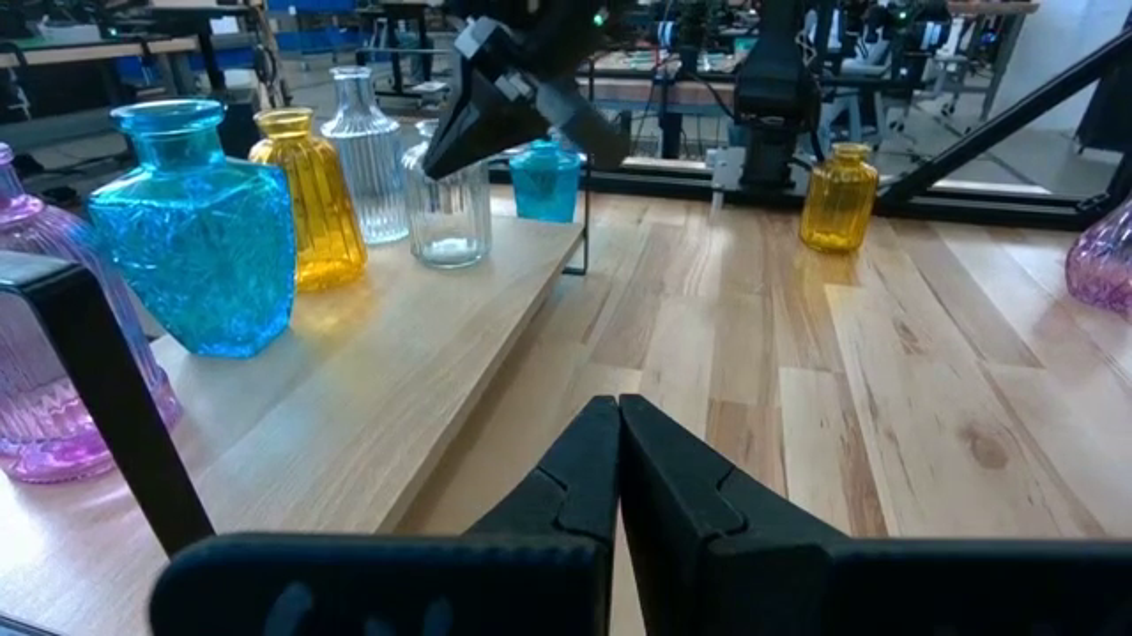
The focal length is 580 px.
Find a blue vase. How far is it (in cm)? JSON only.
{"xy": [195, 223], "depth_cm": 25.9}
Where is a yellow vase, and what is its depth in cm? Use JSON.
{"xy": [296, 151], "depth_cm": 35.0}
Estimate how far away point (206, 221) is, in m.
0.261
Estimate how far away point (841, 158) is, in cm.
53.6
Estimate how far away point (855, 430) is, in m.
0.330
